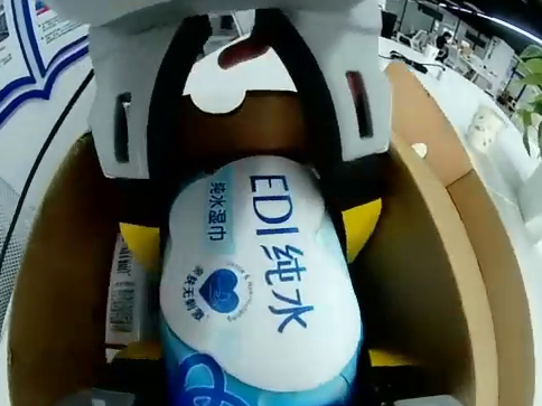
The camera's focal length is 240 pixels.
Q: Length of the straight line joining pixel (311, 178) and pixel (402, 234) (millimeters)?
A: 49 millimeters
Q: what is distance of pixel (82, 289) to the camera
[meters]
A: 0.087 meters
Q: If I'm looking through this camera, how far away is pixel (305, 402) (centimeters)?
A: 5.4 centimeters
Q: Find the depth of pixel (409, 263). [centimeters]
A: 8.0 centimeters
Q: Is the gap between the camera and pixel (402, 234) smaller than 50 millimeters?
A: no
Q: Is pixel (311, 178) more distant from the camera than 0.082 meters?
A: yes
